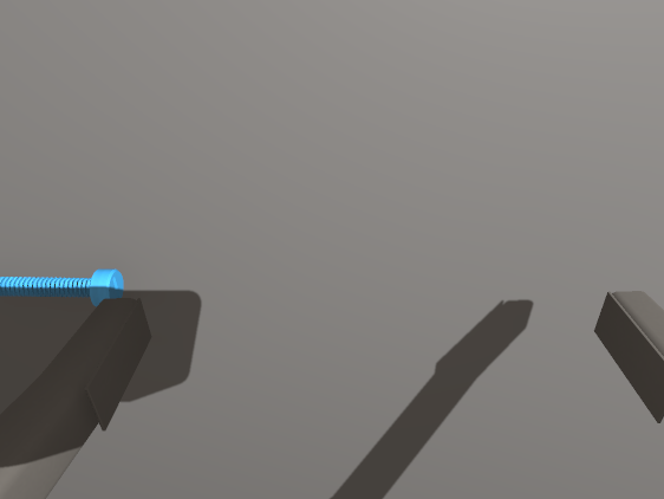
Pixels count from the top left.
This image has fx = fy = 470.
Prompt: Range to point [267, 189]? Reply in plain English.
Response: Its depth is about 10.9cm.

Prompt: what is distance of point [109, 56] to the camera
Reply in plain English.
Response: Looks like 9.3cm.

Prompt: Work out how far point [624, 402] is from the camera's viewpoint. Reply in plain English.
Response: Roughly 15.4cm.

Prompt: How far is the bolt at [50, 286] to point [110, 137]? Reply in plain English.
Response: approx 4.2cm

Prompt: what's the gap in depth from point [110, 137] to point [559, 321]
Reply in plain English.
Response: Roughly 3.2cm farther from the camera.

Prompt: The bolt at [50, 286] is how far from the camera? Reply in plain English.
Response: The bolt at [50, 286] sits about 11.6cm away.

